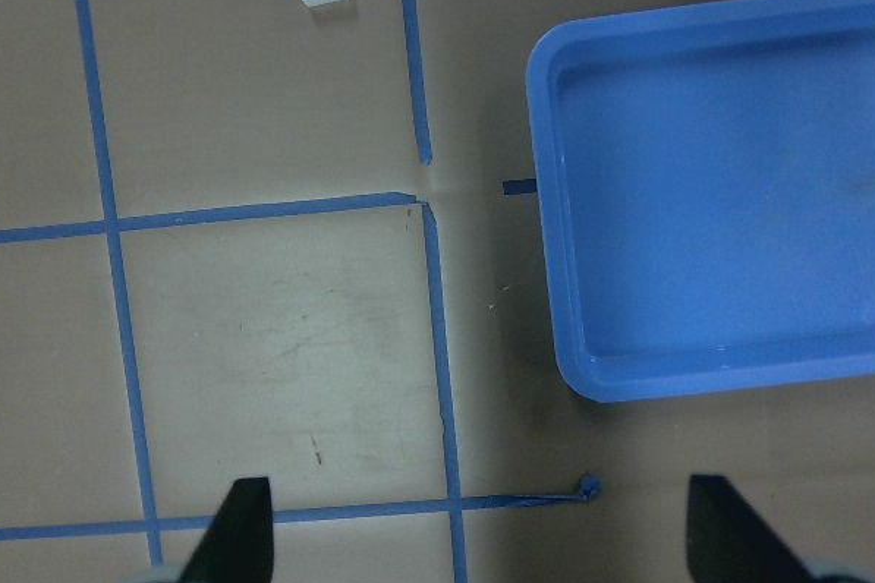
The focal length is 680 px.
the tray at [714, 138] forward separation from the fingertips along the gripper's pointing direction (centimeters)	34
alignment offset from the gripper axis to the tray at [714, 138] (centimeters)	right by 19; up by 10
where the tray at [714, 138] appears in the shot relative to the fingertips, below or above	above
